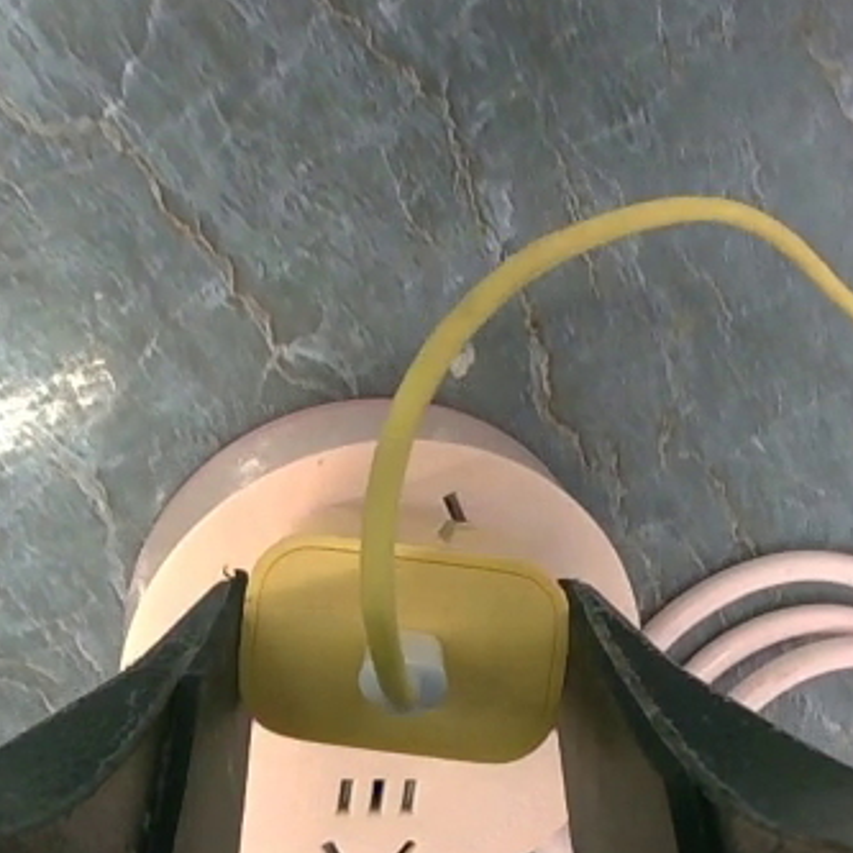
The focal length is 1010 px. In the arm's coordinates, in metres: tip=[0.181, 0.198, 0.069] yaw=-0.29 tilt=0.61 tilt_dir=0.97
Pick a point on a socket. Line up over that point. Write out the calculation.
Socket: pixel (349, 826)
Spot straight below the gripper: (407, 608)
Offset right in the picture ≈ -0.005 m
Offset up in the picture ≈ -0.061 m
Picture right, in the arm's axes = (cos(yaw), sin(yaw)) = (cos(-0.29), sin(-0.29)) = (0.958, -0.286)
Picture up, in the arm's axes = (-sin(yaw), cos(yaw)) = (0.286, 0.958)
Move = offset right × picture right + offset up × picture up = -0.005 × (0.958, -0.286) + (-0.061) × (0.286, 0.958) = (-0.022, -0.057) m
Target = tip + move = (0.181, 0.198) + (-0.022, -0.057) = (0.159, 0.141) m
Distance to move = √((-0.022)² + (-0.057)²) = 0.061 m
Lined up already (within 0.02 m)? 0.061 ≥ 0.02, so no
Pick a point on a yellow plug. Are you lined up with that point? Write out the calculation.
Yellow plug: pixel (485, 608)
Spot straight below the gripper: (407, 608)
Offset right in the picture ≈ 0.007 m
Offset up in the picture ≈ 0.009 m
Picture right, in the arm's axes = (cos(yaw), sin(yaw)) = (cos(-0.29), sin(-0.29)) = (0.958, -0.286)
Picture up, in the arm's axes = (-sin(yaw), cos(yaw)) = (0.286, 0.958)
Move = offset right × picture right + offset up × picture up = 0.007 × (0.958, -0.286) + 0.009 × (0.286, 0.958) = (0.009, 0.007) m
Target = tip + move = (0.181, 0.198) + (0.009, 0.007) = (0.190, 0.205) m
Distance to move = √(0.009² + 0.007²) = 0.011 m
Lined up (within 0.02 m)? 0.011 < 0.02, so yes
